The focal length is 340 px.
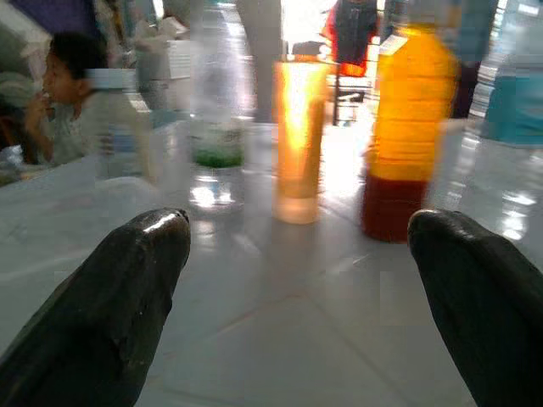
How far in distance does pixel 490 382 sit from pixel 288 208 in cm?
29.0

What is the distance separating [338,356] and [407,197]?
0.541 ft

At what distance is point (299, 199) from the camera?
0.347 m

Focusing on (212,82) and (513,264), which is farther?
(212,82)

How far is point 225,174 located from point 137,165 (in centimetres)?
10.1

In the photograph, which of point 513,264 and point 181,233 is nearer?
point 513,264

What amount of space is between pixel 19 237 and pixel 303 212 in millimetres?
259

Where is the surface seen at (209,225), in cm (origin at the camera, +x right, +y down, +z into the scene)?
(-6.2, 2.6, 34.1)

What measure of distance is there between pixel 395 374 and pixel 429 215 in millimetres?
132

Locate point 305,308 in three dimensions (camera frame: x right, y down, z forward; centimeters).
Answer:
(2.3, 7.5, 23.3)

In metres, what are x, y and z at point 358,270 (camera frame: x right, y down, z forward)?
(0.071, 0.059, 0.280)

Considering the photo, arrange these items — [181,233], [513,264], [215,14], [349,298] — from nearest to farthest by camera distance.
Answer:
[513,264] → [181,233] → [349,298] → [215,14]

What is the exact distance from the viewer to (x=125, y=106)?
0.351m

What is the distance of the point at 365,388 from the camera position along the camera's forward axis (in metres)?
0.177

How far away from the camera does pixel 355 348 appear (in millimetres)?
201

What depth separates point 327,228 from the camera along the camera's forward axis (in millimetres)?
346

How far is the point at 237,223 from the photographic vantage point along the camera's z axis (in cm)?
34.7

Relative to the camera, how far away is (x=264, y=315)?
22.4 cm

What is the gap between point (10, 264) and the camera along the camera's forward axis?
26.4cm

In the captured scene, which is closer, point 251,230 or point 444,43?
point 444,43

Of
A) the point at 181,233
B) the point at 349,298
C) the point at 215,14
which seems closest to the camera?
the point at 181,233

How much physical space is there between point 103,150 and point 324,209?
251 mm

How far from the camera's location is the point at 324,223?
355 millimetres
